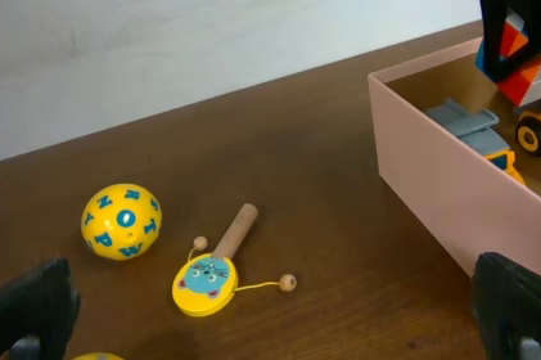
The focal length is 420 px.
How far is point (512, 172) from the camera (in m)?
0.307
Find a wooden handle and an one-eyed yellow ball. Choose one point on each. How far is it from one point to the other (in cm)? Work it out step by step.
Wooden handle: at (240, 225), depth: about 35.0 cm
One-eyed yellow ball: at (124, 211), depth: about 33.1 cm
Difference across the image: about 9.3 cm
Depth difference = 35.0 - 33.1 = 1.9 cm
Straight-line distance = sqrt(difference across the image^2 + depth difference^2) = sqrt(9.3^2 + 1.9^2) = 9.5 cm
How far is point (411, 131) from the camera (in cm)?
28.9
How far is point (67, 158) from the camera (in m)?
0.558
